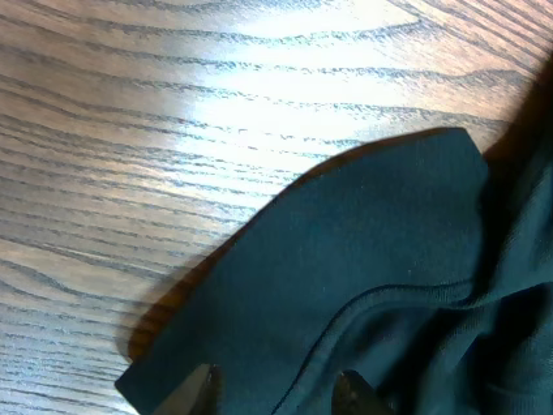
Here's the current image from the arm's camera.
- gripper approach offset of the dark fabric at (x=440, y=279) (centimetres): 6.7
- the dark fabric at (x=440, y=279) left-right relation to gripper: right
